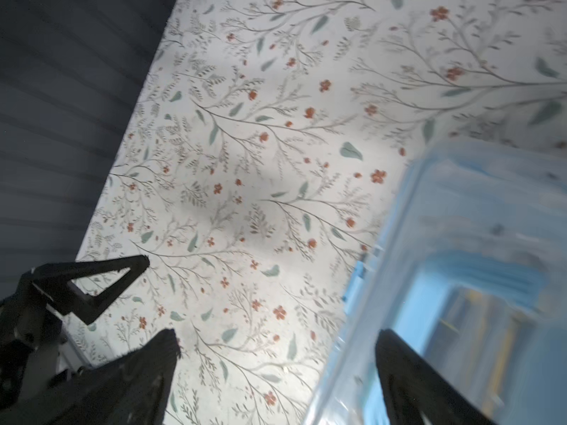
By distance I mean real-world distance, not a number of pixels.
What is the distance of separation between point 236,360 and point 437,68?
42.2 centimetres

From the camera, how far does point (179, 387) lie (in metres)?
0.35

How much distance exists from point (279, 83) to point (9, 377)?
392 mm

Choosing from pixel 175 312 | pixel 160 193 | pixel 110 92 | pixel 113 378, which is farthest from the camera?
pixel 110 92

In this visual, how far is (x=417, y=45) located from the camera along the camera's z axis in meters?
0.29

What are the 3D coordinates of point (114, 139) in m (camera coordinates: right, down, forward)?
(-0.376, -0.153, 0.516)

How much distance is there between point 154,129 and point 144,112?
0.05 m

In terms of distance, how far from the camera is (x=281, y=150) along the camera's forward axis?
1.123 ft

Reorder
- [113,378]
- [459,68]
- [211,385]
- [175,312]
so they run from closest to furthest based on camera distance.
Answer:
[113,378] < [459,68] < [211,385] < [175,312]

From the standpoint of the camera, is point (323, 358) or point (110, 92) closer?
point (323, 358)

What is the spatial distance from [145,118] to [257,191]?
31.1 cm

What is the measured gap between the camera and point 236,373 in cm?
32.2

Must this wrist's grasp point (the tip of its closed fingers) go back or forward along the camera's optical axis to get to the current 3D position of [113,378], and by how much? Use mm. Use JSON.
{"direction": "back", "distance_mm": 29}

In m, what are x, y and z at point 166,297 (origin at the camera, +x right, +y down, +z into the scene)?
(-0.192, 0.130, 0.389)

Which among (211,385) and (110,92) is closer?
(211,385)

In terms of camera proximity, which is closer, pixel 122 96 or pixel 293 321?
pixel 293 321

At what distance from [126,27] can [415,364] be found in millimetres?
665

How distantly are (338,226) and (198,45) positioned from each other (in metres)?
0.41

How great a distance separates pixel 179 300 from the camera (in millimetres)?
377

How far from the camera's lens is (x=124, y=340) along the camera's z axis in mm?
412

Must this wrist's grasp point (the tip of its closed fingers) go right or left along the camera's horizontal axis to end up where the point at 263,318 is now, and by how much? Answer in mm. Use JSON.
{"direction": "left", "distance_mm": 23}

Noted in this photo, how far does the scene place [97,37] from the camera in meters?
0.44

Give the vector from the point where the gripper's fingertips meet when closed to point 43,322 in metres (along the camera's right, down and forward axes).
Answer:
(-0.182, 0.031, 0.085)

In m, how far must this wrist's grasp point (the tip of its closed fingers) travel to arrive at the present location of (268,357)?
0.25

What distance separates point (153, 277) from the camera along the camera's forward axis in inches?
16.01

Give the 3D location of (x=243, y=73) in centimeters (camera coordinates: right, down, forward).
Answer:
(-6.8, -21.6, 39.0)

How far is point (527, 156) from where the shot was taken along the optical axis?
22.9 centimetres
